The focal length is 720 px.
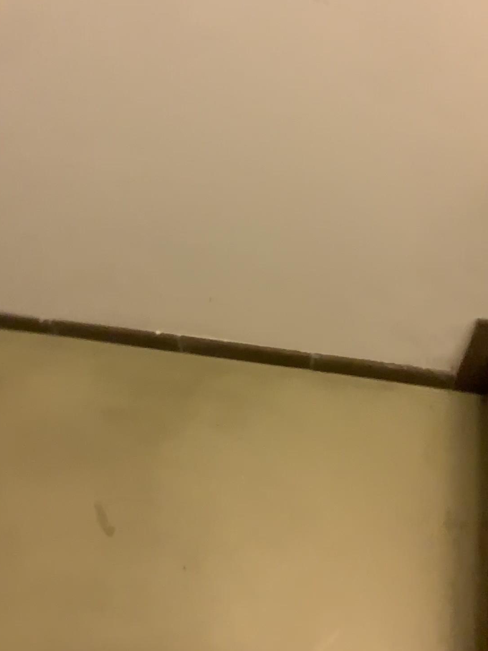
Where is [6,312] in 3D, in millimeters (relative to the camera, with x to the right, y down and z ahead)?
(-459, -26, 1399)

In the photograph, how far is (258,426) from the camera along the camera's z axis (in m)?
1.32

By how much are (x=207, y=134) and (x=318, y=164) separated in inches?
5.6

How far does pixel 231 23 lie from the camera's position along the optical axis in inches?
28.7

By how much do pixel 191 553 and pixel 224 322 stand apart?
0.39 metres

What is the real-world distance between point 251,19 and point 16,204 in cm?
51

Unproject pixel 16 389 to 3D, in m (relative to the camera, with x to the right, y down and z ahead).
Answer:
(-0.43, 0.12, 1.38)

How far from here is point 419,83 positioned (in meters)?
0.76

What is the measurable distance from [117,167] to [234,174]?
162mm

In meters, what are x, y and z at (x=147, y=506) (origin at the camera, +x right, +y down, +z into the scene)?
(-0.16, 0.31, 1.25)

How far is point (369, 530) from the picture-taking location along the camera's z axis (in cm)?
121

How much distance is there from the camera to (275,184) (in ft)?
3.09

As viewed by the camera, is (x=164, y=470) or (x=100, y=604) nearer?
(x=100, y=604)

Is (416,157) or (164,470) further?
(164,470)

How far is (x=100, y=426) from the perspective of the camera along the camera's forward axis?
1.33 meters

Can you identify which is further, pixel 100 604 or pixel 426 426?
pixel 426 426

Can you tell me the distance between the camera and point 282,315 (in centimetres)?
123

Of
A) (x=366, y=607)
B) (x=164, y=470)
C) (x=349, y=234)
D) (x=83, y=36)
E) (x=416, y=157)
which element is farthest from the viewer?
(x=164, y=470)

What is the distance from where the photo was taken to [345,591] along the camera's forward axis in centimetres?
117

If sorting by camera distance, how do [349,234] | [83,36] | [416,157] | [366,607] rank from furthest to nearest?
[366,607] → [349,234] → [416,157] → [83,36]

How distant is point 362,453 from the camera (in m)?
1.28

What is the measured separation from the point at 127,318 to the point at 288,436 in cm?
36

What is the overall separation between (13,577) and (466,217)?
911 mm
